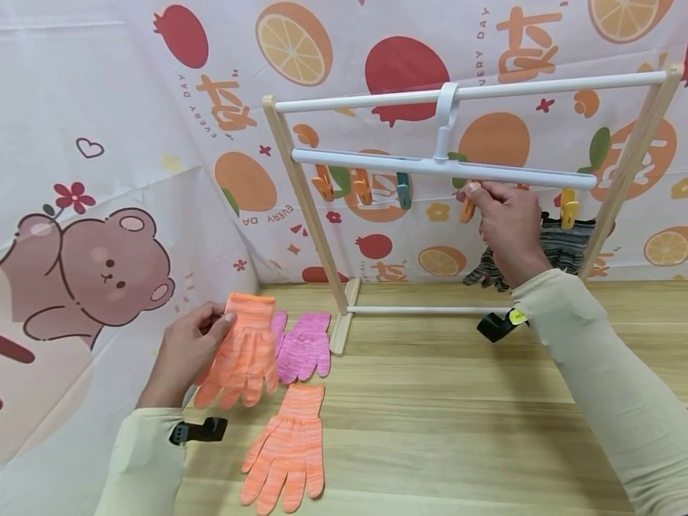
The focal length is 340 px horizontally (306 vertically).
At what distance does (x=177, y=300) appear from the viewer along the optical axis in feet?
2.05

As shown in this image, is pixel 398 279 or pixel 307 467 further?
pixel 398 279

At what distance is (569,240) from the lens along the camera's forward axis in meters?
0.43

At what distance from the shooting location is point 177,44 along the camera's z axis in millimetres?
493

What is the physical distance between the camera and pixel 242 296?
1.617 feet

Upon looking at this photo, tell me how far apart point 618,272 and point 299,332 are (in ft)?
2.22

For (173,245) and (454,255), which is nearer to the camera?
(173,245)

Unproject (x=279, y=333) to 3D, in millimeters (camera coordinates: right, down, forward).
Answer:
(-123, 164, 684)

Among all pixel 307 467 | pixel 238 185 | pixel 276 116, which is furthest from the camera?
pixel 238 185

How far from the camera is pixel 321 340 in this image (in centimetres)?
65.1

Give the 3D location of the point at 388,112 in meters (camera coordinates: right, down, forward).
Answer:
(0.066, -0.238, 0.493)

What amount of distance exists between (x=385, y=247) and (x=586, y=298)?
42.6 cm

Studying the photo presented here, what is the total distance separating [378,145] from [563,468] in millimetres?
561

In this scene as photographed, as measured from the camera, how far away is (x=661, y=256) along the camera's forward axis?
596 mm

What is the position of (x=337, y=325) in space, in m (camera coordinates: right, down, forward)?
(-0.012, 0.148, 0.676)

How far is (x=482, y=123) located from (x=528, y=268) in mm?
266

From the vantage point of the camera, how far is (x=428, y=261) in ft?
2.28

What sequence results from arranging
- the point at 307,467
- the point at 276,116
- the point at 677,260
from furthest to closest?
1. the point at 677,260
2. the point at 307,467
3. the point at 276,116

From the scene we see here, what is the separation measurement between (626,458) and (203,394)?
48.8cm

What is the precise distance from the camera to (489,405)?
494 millimetres

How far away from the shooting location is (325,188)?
1.504 ft

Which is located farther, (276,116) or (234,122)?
(234,122)

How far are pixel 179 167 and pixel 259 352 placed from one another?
33.6 cm
